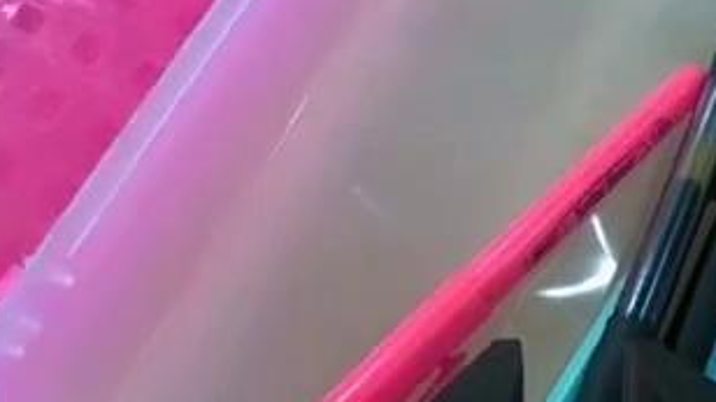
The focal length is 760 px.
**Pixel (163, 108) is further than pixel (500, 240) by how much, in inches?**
1.2in

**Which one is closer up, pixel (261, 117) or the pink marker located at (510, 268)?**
the pink marker located at (510, 268)

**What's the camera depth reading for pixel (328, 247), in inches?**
6.7in

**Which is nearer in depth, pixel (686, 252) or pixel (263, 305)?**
pixel (686, 252)

